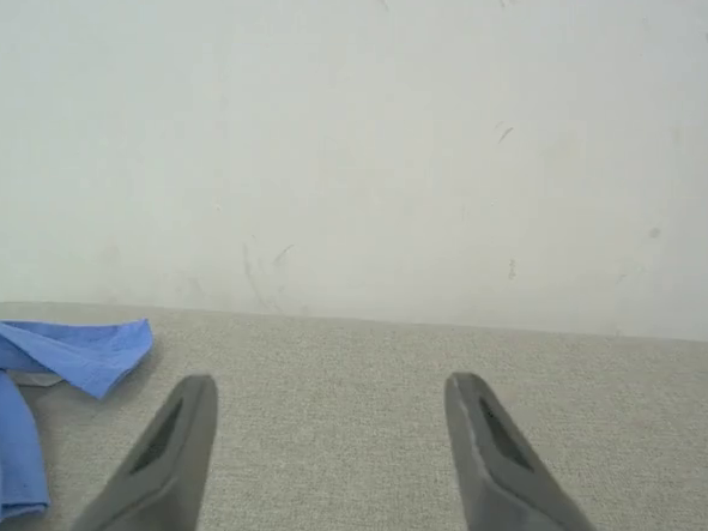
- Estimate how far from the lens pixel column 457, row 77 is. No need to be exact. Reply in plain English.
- About 51 centimeters.
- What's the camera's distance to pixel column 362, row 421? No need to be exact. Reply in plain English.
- Pixel column 362, row 421 sits about 33 centimeters away.
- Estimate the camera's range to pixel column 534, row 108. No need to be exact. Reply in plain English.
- Close to 52 centimeters.
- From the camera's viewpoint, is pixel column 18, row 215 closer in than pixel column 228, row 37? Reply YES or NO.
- NO
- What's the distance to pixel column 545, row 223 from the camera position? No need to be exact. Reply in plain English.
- Roughly 57 centimeters from the viewpoint.
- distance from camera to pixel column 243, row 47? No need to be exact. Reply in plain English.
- Its depth is about 52 centimeters.
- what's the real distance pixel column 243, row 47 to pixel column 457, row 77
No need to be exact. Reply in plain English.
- About 18 centimeters, straight-line.
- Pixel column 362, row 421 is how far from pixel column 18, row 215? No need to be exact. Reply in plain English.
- Approximately 47 centimeters.
